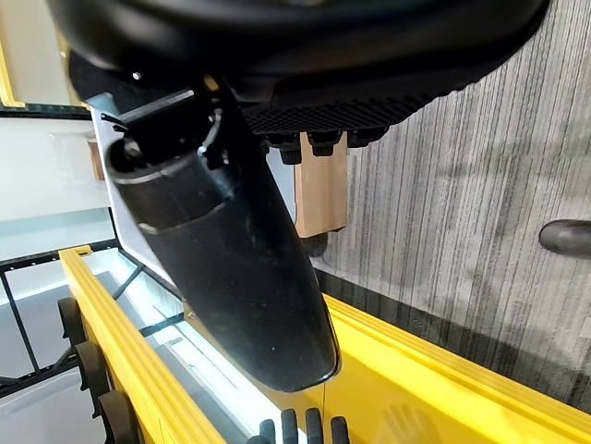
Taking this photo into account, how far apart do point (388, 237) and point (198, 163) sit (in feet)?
2.458

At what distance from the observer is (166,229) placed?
72mm

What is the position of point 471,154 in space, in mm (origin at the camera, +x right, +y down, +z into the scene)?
(378, -162, 598)

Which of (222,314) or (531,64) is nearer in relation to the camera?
(222,314)

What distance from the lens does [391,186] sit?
729 millimetres

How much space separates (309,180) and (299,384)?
68.6 cm

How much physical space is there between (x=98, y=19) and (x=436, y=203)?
0.717 m

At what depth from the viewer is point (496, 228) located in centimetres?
58.9

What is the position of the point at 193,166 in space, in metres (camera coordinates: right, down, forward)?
(-0.023, -0.014, 0.063)

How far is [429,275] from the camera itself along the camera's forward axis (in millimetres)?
698

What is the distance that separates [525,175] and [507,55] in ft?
2.085

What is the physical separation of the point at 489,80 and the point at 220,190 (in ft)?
2.291

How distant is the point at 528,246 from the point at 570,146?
0.193m

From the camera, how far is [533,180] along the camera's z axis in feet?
1.755

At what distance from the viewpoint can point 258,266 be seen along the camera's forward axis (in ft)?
0.266

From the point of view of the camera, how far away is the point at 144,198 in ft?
0.221

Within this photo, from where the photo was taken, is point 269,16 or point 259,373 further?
point 259,373

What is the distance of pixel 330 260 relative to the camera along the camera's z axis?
915 mm

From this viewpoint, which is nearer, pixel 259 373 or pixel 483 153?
pixel 259 373

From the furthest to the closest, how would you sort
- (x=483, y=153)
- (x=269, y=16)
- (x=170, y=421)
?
1. (x=483, y=153)
2. (x=170, y=421)
3. (x=269, y=16)

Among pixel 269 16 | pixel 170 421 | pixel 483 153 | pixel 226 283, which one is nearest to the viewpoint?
pixel 269 16

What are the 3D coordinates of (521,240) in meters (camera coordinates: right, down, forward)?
(0.457, 0.020, 0.563)

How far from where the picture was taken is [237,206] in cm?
7.1
